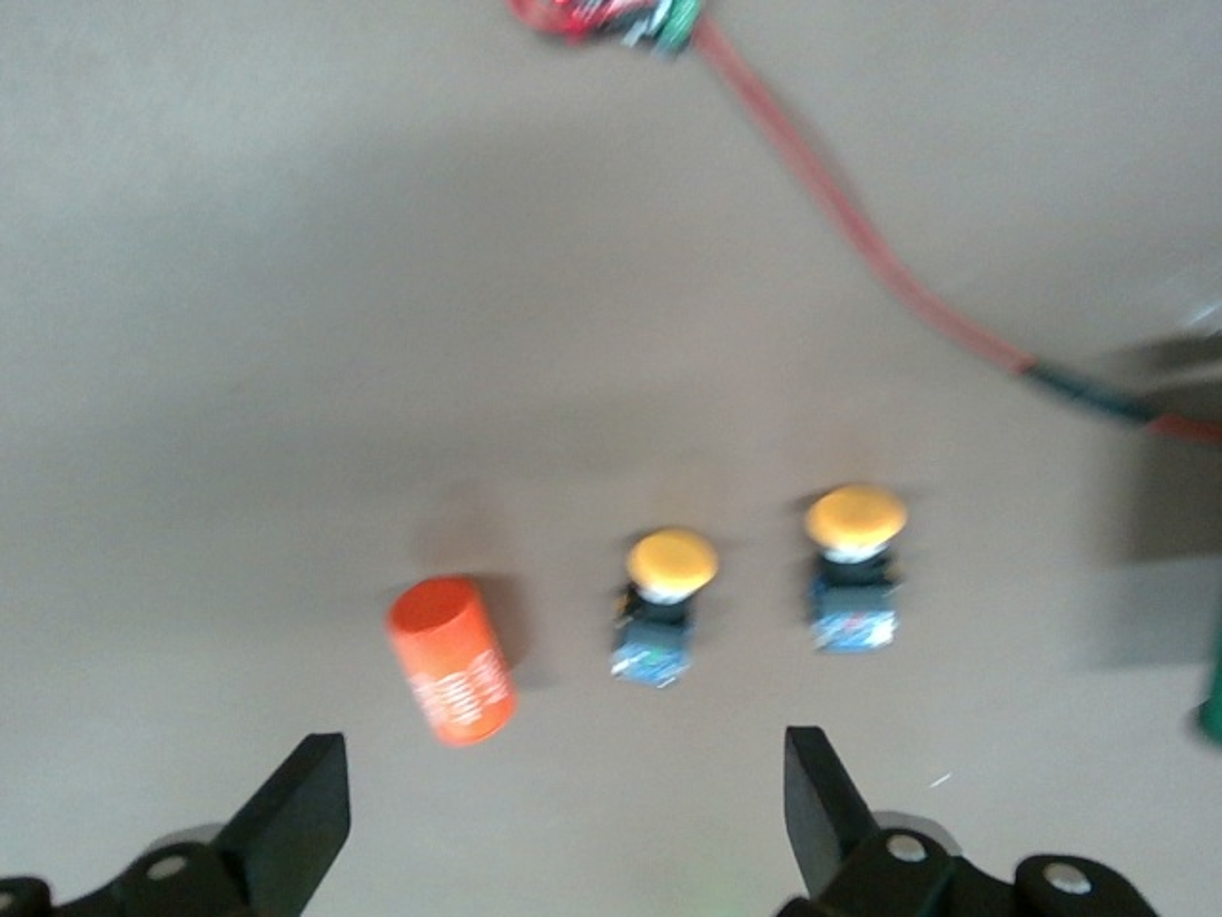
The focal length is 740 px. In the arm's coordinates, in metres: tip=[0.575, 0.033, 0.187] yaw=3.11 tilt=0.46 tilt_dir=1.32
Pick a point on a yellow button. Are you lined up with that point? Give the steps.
Yellow button: pixel (854, 516)
Spot straight below the gripper: (636, 383)
Gap right in the image ≈ 0.099 m
Gap up in the image ≈ -0.055 m
Image right, in the arm's axes = (cos(yaw), sin(yaw)) = (cos(3.11), sin(3.11)) = (-1.000, 0.032)
Image up, in the arm's axes = (-sin(yaw), cos(yaw)) = (-0.032, -1.000)
Move = gap right · image right + gap up · image up = 0.099 · (-1.000, 0.032) + (-0.055) · (-0.032, -1.000) = (-0.097, 0.058) m
Goal = tip + move = (0.575, 0.033) + (-0.097, 0.058) = (0.478, 0.091) m
Length of the move = √((-0.097)² + 0.058²) = 0.113 m
Lined up (within 0.02 m)? 0.113 ≥ 0.02, so no
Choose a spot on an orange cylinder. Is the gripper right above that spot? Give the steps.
Orange cylinder: pixel (440, 629)
Spot straight below the gripper: (636, 383)
Gap right in the image ≈ -0.095 m
Gap up in the image ≈ -0.116 m
Image right, in the arm's axes = (cos(yaw), sin(yaw)) = (cos(3.11), sin(3.11)) = (-1.000, 0.032)
Image up, in the arm's axes = (-sin(yaw), cos(yaw)) = (-0.032, -1.000)
Move = gap right · image right + gap up · image up = -0.095 · (-1.000, 0.032) + (-0.116) · (-0.032, -1.000) = (0.099, 0.113) m
Goal = tip + move = (0.575, 0.033) + (0.099, 0.113) = (0.674, 0.146) m
Length of the move = √(0.099² + 0.113²) = 0.150 m
Lined up (within 0.02 m)? 0.150 ≥ 0.02, so no
